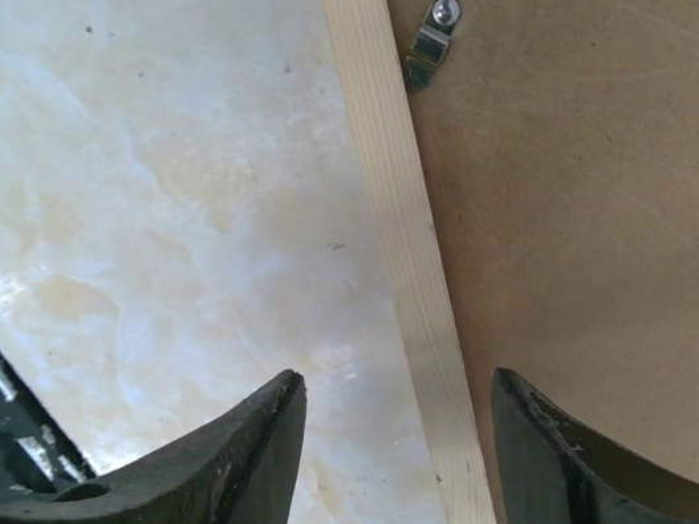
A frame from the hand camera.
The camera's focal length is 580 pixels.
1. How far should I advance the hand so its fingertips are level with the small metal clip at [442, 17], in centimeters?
Approximately 6.3 centimeters
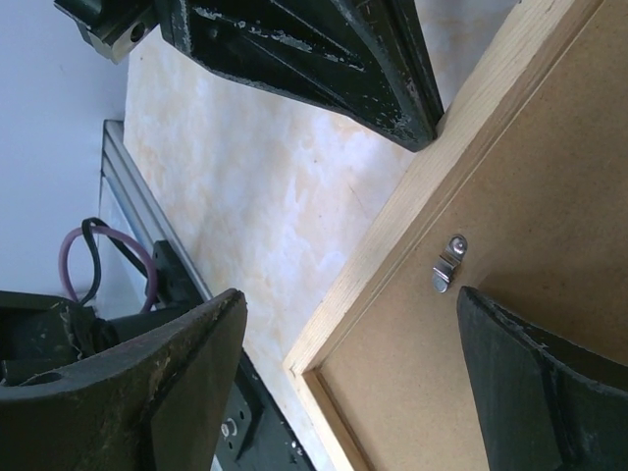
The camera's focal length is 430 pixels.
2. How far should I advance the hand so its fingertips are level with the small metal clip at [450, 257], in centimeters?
Approximately 1.4 centimeters
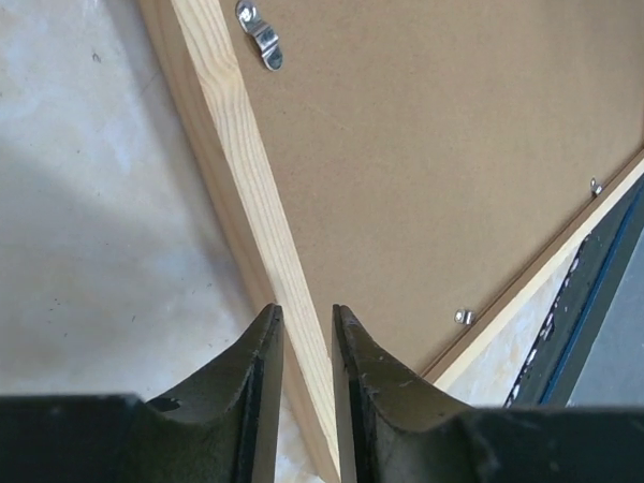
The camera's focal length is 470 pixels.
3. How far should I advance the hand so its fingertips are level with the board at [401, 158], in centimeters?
Approximately 9.0 centimeters
